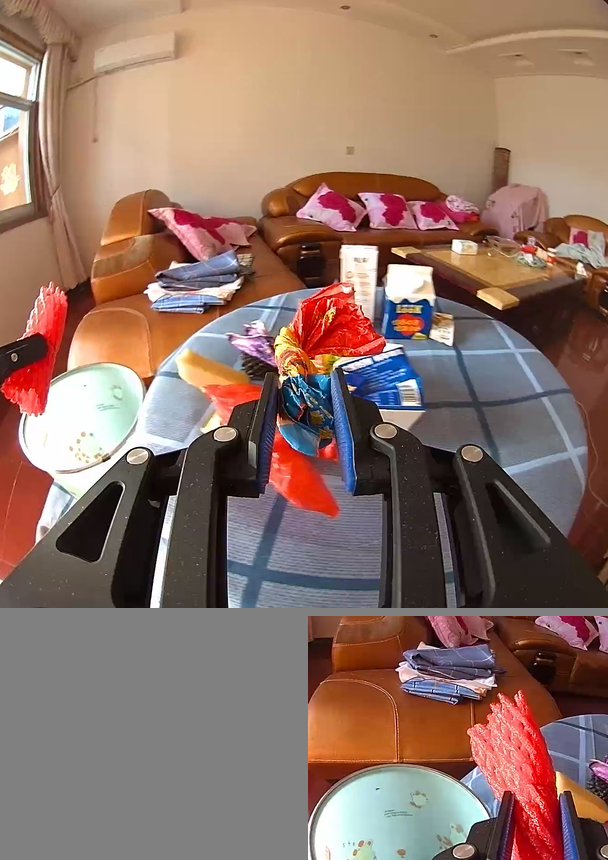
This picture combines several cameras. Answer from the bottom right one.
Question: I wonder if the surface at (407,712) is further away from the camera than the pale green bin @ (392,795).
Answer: Yes

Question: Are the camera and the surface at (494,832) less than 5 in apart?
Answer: Yes

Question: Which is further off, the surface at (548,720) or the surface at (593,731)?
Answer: surface at (548,720)

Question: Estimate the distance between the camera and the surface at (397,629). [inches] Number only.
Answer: 45.5

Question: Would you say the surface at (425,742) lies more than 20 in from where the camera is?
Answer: Yes

